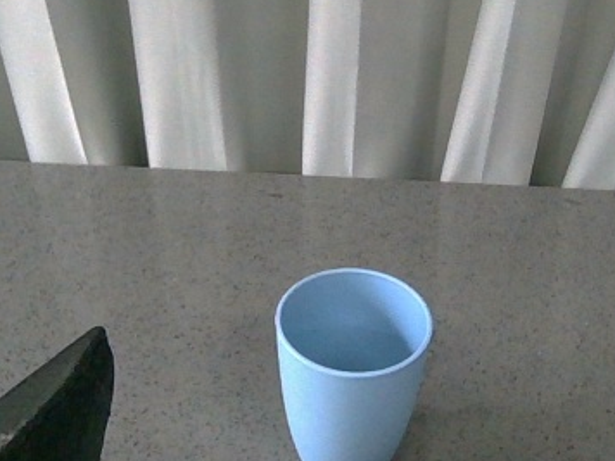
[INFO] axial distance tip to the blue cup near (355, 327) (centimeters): 22.9
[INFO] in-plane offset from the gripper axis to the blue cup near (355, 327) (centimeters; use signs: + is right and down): (0.6, 18.4)
